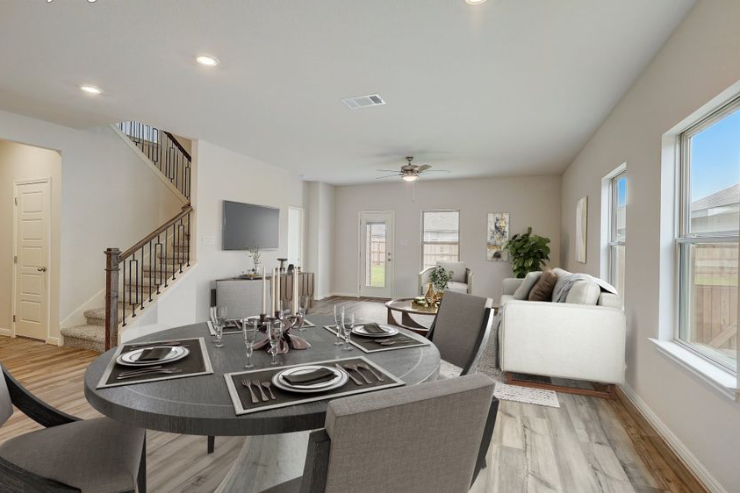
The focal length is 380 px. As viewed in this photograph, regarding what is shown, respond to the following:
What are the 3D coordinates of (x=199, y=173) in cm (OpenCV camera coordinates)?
(-223, -96, 497)

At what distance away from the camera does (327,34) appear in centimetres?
243

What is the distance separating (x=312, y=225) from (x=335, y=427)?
7.65 meters

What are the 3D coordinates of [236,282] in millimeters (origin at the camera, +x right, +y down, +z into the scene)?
(-927, 253, 2645)

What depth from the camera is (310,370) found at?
4.29ft

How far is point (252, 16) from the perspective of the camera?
224cm

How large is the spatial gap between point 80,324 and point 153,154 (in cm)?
276

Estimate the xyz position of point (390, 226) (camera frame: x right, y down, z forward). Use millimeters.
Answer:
(446, -438, 8417)

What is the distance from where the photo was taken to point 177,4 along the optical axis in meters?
2.13

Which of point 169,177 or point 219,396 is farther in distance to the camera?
point 169,177

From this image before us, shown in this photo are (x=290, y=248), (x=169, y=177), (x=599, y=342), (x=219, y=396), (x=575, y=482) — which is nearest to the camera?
(x=219, y=396)

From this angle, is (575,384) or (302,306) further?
(575,384)

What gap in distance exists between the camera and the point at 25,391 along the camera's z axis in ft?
4.88

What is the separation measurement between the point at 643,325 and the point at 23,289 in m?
6.82

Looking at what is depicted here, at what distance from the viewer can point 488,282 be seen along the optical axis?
7.67 metres

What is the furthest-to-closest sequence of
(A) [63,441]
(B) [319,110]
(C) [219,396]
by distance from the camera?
(B) [319,110], (A) [63,441], (C) [219,396]

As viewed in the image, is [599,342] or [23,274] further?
[23,274]

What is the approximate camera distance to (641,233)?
286 centimetres

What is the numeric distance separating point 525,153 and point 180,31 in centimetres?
464

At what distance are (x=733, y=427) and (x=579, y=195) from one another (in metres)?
4.27

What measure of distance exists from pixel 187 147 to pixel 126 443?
20.2ft

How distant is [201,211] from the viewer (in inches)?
197

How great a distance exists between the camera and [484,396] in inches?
31.0
